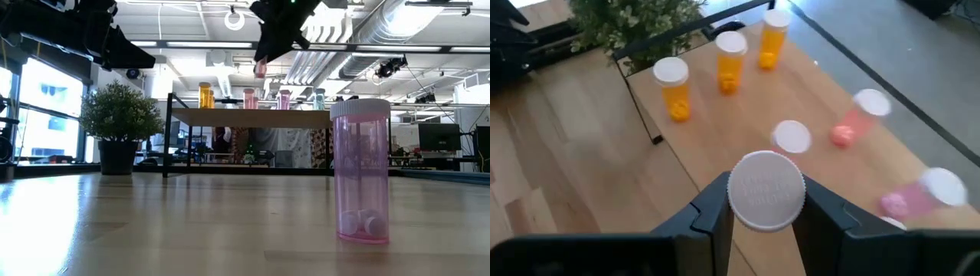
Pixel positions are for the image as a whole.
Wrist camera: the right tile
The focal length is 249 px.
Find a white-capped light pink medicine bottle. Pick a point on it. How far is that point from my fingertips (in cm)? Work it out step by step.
Where the fingertips would meet: at (763, 180), depth ~ 10.9 cm
White-capped light pink medicine bottle: at (766, 190), depth ~ 8.1 cm
Ahead = object depth - fingertip depth = 8.1 - 10.9 = -2.8 cm
Right of the fingertips ~ -0.2 cm
Down from the fingertips ~ -0.1 cm
Distance = sqrt(ahead**2 + right**2 + down**2) = sqrt((-2.8)**2 + (-0.2)**2 + (-0.1)**2) = 2.8 cm
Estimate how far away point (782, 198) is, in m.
0.081
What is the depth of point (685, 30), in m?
0.259
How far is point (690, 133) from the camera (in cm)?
23.9
